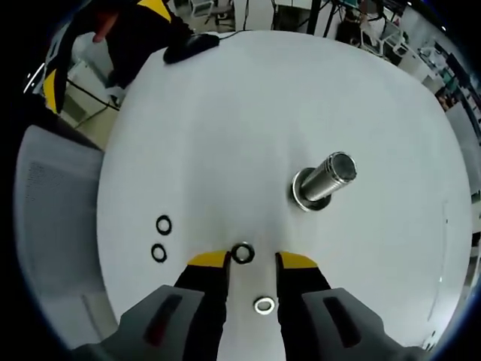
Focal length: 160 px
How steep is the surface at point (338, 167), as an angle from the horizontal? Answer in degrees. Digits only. 3
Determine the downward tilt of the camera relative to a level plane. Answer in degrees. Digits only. 73
